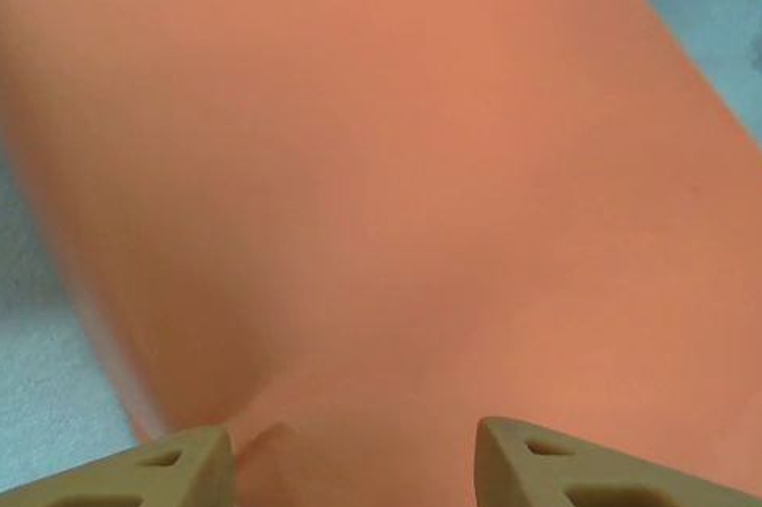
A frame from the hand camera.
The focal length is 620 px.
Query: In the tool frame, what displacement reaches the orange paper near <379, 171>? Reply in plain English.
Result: In the end effector's own frame, reaching the orange paper near <379, 171> takes a move of 0.6 cm to the right, 2.6 cm up and 4.7 cm forward.
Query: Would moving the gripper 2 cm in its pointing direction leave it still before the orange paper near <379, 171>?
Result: yes
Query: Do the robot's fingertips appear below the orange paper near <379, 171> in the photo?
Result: Yes.
